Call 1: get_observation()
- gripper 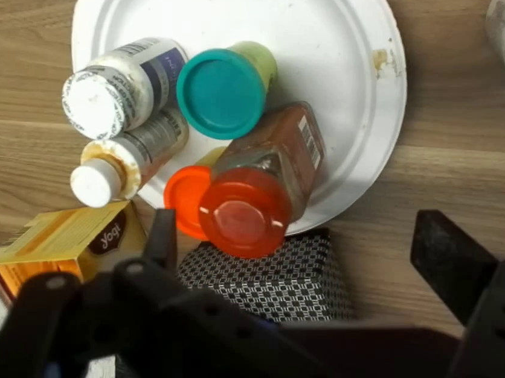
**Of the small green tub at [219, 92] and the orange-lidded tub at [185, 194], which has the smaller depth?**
The small green tub

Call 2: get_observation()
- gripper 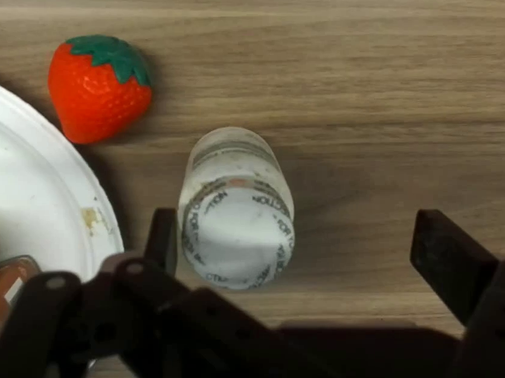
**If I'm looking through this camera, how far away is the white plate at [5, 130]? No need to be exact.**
8 inches

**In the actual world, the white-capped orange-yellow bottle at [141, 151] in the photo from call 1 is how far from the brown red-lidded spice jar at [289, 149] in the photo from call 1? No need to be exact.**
4 inches

